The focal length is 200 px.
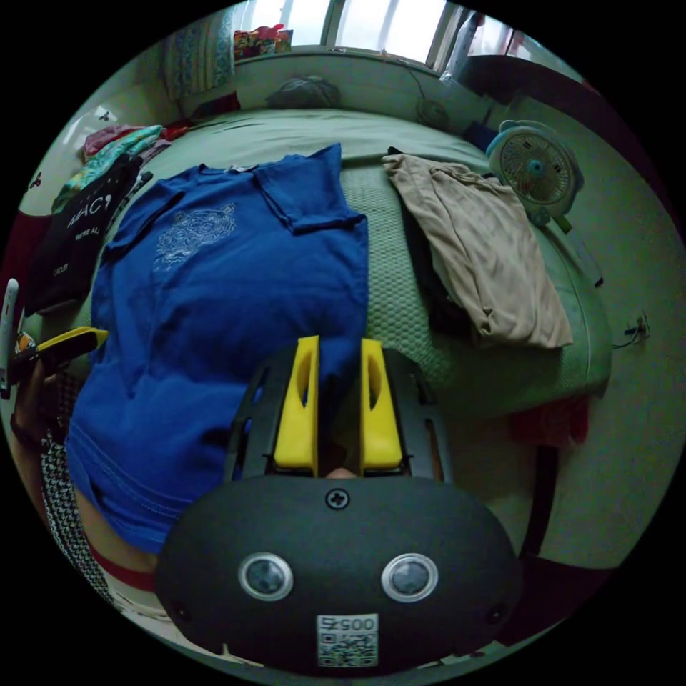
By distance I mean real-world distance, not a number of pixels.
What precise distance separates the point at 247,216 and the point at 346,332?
251 millimetres

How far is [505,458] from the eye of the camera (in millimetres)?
771

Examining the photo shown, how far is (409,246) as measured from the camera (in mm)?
251

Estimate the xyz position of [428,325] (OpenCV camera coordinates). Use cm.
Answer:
(9.4, -2.5, 21.7)

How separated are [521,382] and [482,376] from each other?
101 mm

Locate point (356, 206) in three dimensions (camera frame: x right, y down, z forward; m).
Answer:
(0.017, -0.225, 0.276)

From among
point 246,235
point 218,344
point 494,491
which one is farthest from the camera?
point 494,491

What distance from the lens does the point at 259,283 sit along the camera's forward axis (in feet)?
0.692

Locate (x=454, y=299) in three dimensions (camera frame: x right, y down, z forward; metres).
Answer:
(0.121, -0.054, 0.201)

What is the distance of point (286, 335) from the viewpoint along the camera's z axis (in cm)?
19.9

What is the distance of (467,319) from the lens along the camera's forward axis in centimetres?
19.8

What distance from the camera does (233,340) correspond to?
0.192 metres

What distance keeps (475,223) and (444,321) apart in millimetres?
184

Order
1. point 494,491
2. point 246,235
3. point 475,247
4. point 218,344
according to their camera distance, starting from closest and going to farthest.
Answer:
point 218,344
point 475,247
point 246,235
point 494,491

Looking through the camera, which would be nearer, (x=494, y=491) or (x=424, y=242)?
(x=424, y=242)

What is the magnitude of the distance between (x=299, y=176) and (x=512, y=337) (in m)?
0.409

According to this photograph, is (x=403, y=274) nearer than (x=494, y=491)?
Yes

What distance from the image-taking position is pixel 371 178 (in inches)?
12.19

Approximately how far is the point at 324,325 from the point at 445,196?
0.965ft

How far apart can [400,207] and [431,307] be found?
0.626 feet

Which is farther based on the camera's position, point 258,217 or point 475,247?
point 258,217

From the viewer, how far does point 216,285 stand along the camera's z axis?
20.4 cm

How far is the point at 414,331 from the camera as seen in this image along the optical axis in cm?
21.6
